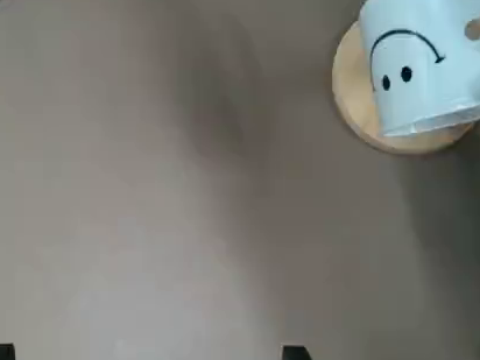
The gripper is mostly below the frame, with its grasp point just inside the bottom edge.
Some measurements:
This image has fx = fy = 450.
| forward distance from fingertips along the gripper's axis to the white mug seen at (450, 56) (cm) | 11.0 |
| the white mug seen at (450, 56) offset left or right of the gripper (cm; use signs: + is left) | -15.8 |
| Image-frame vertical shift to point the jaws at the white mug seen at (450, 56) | up |
